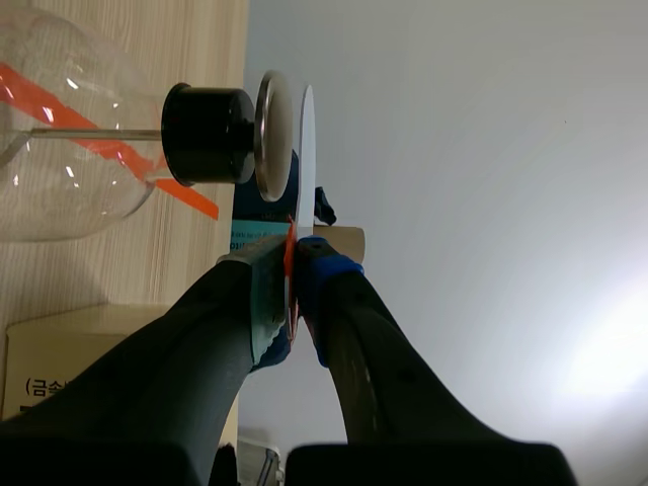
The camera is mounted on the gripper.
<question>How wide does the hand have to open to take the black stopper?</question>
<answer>Approx. 3.3 cm</answer>
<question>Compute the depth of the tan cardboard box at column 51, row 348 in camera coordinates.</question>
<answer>Approx. 20.7 cm</answer>
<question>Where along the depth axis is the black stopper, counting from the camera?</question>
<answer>Approx. 14.3 cm</answer>
